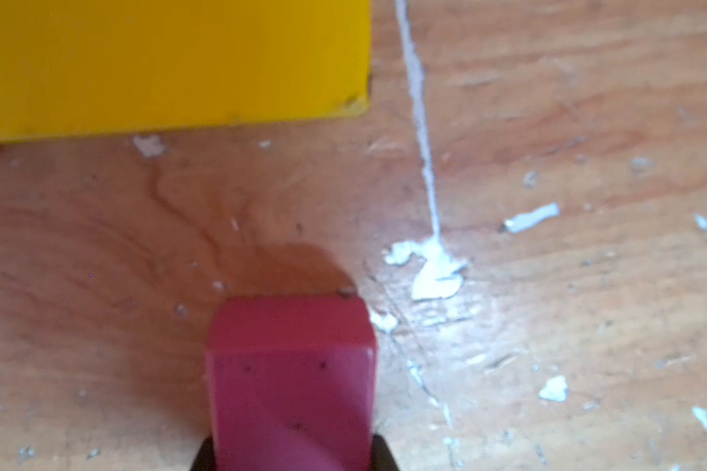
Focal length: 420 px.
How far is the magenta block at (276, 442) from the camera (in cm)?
7.8
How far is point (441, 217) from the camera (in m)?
0.078
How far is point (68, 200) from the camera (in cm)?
7.2
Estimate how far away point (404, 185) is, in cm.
7.5
